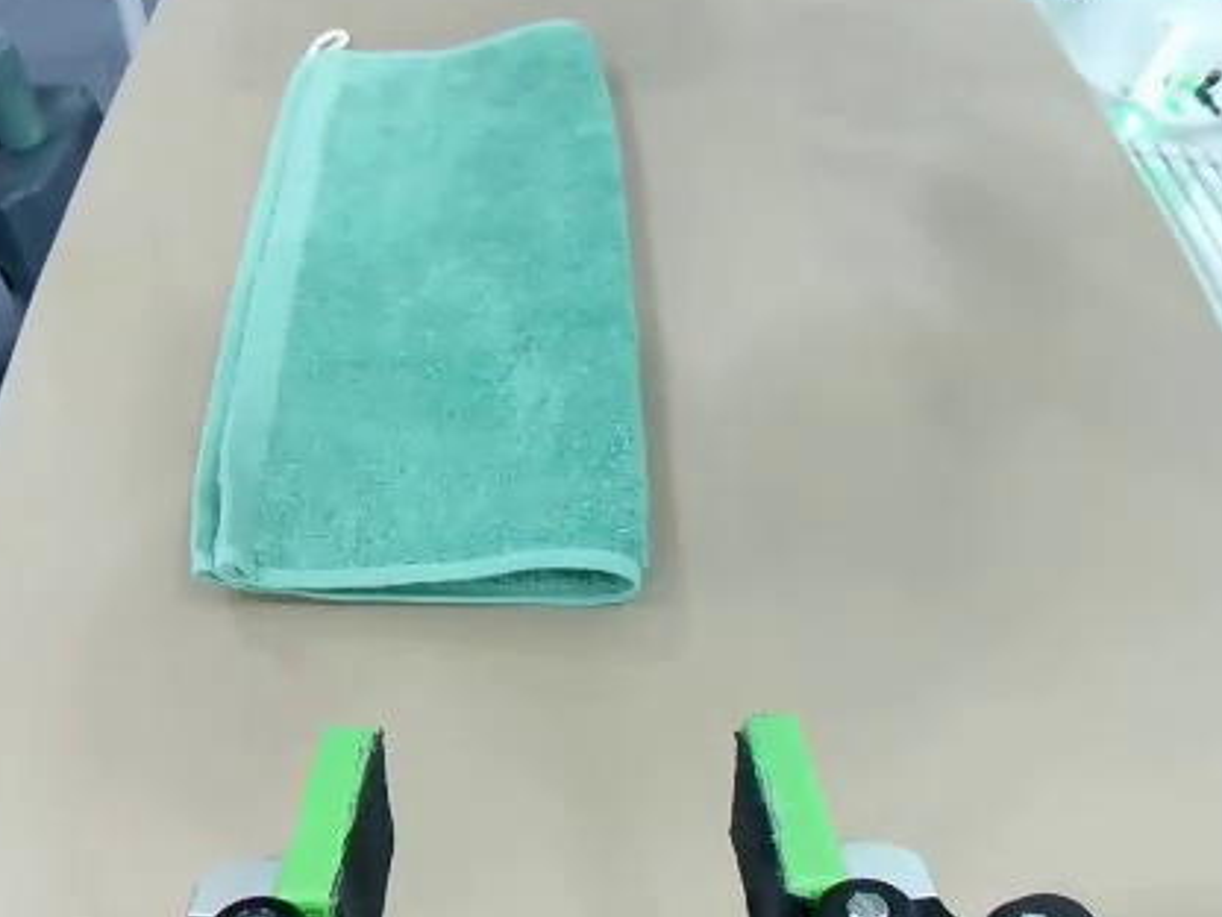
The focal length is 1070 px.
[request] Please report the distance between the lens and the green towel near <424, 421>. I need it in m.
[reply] 0.42 meters
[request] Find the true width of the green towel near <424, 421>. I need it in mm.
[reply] 179 millimeters
